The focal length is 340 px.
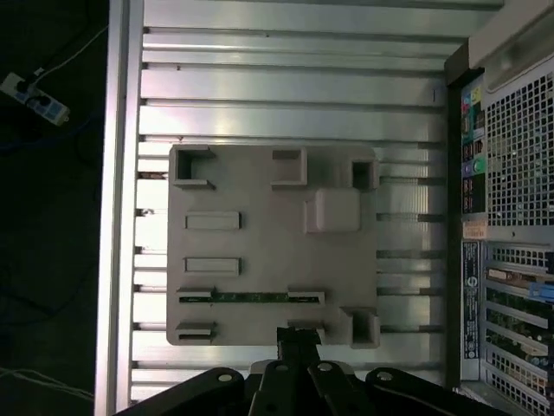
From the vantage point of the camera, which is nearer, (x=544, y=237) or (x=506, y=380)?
(x=544, y=237)

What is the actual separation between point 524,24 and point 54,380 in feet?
4.88

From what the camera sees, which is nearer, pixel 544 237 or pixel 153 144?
pixel 544 237

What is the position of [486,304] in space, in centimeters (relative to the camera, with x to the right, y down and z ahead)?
(20.8, 9.2, 33.7)

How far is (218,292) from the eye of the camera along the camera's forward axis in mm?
350

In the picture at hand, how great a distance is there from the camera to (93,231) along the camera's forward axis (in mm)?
1171

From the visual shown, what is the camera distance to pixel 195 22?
36.9cm

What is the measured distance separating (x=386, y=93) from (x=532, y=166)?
165 mm

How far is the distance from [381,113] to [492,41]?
4.53 inches

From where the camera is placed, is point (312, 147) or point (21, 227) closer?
point (312, 147)

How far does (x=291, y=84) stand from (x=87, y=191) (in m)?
1.05

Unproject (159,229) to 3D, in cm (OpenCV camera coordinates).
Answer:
(-12.4, 1.8, 36.1)

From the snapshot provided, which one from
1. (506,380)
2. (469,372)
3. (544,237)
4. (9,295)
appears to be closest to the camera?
(544,237)

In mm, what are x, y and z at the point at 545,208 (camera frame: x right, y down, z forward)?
(194, -3, 244)

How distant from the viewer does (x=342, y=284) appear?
355 mm

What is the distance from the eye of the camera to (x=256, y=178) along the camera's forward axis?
0.36m

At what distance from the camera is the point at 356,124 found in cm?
37.0

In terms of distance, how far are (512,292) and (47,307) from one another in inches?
52.73

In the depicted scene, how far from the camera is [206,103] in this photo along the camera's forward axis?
14.49 inches

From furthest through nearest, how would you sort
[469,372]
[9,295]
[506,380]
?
1. [9,295]
2. [469,372]
3. [506,380]

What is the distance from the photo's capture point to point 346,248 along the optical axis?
0.36m

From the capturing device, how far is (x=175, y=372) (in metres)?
0.36

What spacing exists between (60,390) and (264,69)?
1314mm
